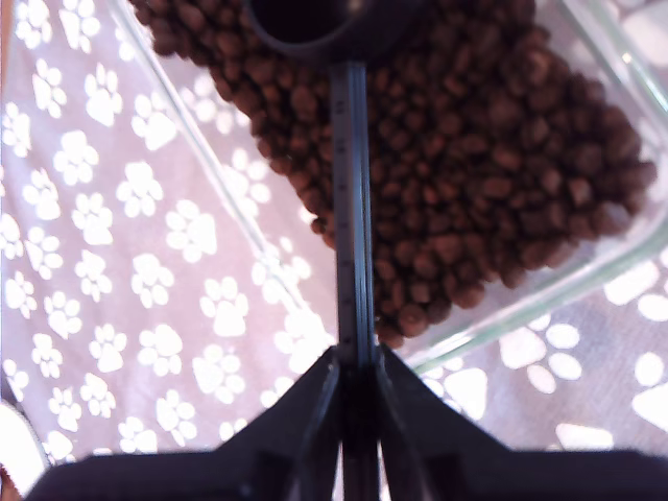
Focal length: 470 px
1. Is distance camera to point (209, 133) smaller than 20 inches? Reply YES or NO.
YES
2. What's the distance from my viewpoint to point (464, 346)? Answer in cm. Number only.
19.8
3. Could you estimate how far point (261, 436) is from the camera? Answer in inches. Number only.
3.3
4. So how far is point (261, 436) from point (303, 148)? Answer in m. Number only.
0.117
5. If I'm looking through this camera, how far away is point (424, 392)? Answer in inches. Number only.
3.9
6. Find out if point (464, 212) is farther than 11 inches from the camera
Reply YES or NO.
NO
